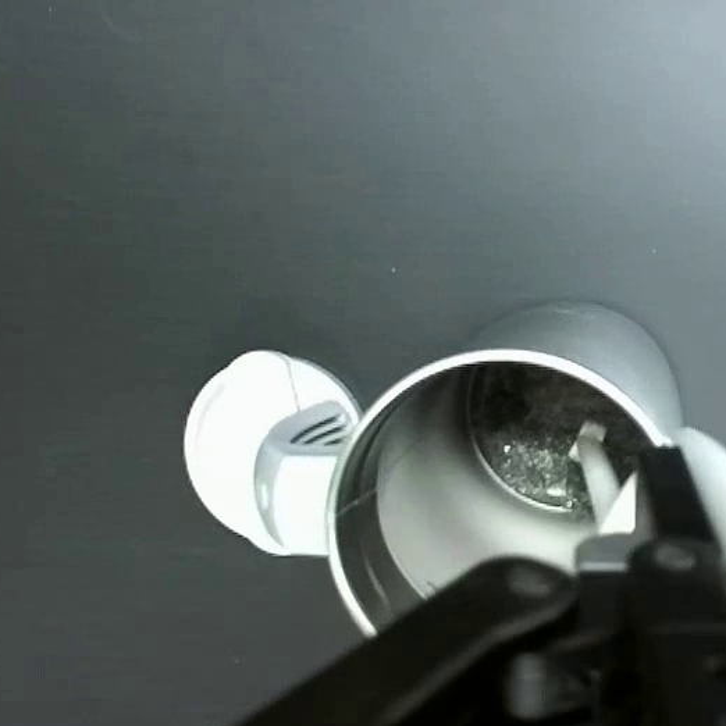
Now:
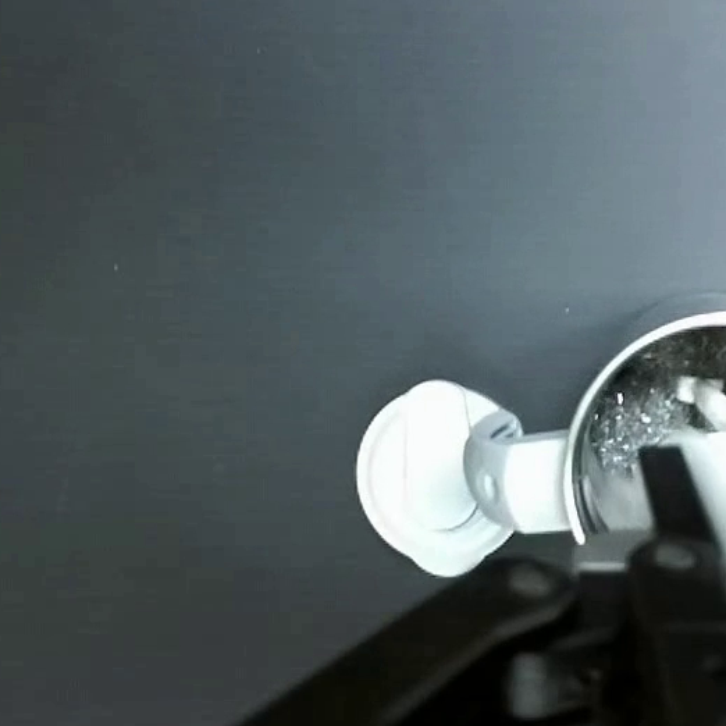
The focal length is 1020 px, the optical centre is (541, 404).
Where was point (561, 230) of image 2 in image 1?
[381, 185]
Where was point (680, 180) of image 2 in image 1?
[501, 125]
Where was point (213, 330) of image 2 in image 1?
[29, 311]
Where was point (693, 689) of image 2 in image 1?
on the gripper
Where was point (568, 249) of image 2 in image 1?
[390, 205]
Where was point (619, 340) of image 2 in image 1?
[450, 298]
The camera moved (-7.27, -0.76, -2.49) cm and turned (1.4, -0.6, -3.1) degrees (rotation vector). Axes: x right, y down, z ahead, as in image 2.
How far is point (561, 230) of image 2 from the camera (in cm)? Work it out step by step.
Same point in image 1: (381, 185)
Lens distortion: small
Without the rotation = (381, 185) rotated by (-1.4, 0.6, 3.1) degrees = (404, 203)
Parallax in x = 404 - 561 = -157 px
Pixels from centre = 404 - 541 = -137 px
Depth = (focal length * move right - pixels from centre * move ahead) / parallax = (1020 * (-7.27) - (-137) * (-2.49)) / (-157) = (-7415.4 - 341.13) / (-157) = -7756.53 / (-157) = 49.4 cm
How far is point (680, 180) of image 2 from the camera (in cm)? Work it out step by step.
Same point in image 1: (501, 125)
Lens distortion: small
Without the rotation = (501, 125) rotated by (-1.4, 0.6, 3.1) degrees = (526, 150)
Parallax in x = 526 - 680 = -154 px
Pixels from centre = 526 - 541 = -15 px
Depth = (focal length * move right - pixels from centre * move ahead) / parallax = (1020 * (-7.27) - (-15) * (-2.49)) / (-154) = (-7415.4 - 37.35) / (-154) = -7452.75 / (-154) = 48.4 cm
